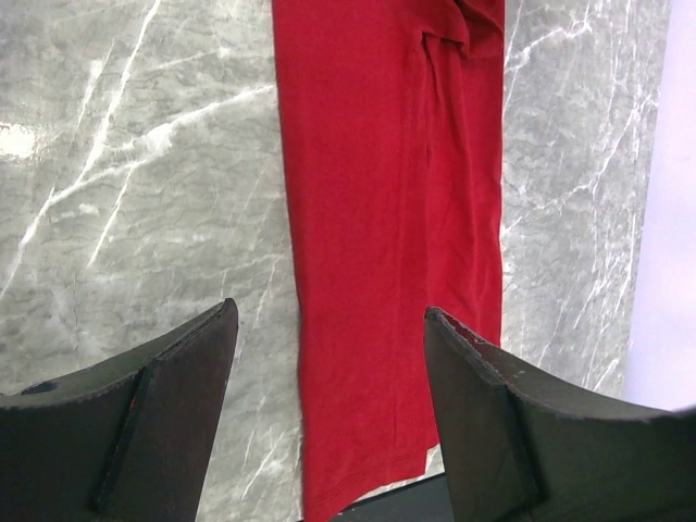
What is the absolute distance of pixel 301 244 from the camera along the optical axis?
0.295 metres

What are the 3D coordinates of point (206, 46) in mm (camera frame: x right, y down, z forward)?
(-83, -129, 251)

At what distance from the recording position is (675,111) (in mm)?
654

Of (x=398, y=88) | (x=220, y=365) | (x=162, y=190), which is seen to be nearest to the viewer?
(x=220, y=365)

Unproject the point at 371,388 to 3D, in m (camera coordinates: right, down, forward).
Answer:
(0.020, 0.101, 0.343)

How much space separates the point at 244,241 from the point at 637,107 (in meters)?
0.630

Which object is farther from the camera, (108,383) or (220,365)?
(220,365)

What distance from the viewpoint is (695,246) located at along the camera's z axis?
62.5 centimetres

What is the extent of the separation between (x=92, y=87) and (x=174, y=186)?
0.207ft

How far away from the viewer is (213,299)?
268mm

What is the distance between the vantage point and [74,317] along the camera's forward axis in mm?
224

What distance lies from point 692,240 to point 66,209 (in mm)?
778

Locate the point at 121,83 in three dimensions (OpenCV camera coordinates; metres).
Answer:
(-0.121, -0.097, 0.227)

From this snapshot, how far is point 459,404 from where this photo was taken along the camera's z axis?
4.06 inches

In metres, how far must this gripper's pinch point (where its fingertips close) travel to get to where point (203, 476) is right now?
0.062

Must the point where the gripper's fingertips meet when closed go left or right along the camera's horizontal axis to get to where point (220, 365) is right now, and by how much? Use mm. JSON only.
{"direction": "left", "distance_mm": 33}

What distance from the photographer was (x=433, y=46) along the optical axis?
0.346 m

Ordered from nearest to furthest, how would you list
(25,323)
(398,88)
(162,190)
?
1. (25,323)
2. (162,190)
3. (398,88)

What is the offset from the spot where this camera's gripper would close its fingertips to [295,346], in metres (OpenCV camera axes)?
(-0.031, 0.042, 0.157)

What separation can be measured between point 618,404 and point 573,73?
54.3 centimetres

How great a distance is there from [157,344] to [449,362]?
2.94 inches

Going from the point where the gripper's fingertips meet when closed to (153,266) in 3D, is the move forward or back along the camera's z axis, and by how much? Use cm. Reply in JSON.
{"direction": "forward", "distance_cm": 9.6}

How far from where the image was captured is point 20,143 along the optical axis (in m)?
0.204

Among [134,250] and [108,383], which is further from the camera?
[134,250]

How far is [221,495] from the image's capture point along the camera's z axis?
283 millimetres

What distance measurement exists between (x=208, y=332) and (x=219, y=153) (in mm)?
171

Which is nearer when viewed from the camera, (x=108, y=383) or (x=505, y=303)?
(x=108, y=383)
